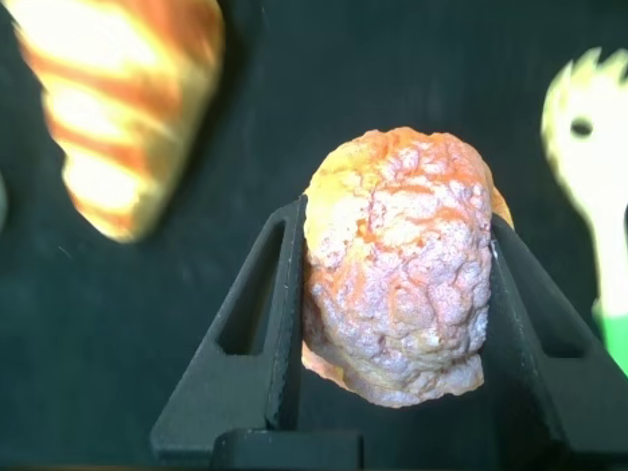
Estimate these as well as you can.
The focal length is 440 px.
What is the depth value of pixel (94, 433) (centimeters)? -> 22.6 centimeters
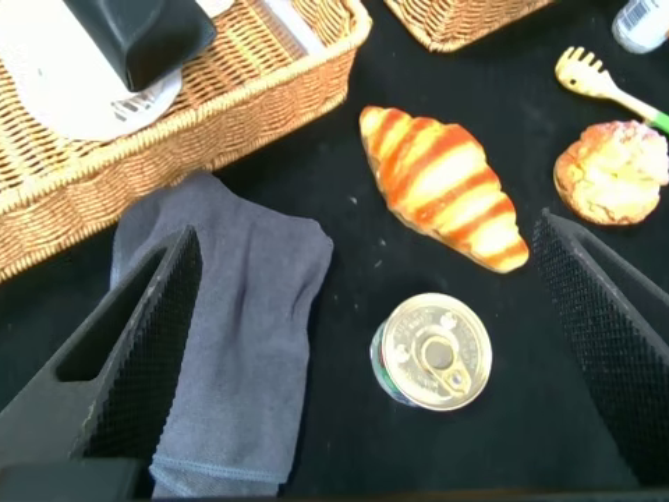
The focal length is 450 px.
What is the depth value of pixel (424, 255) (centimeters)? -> 31.8 centimeters
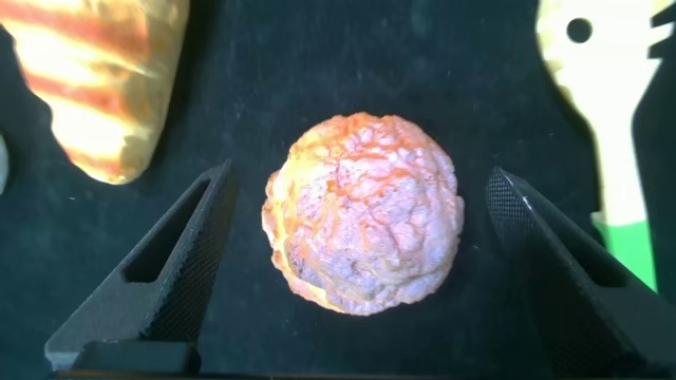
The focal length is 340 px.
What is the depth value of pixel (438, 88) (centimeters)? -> 13.9 centimeters
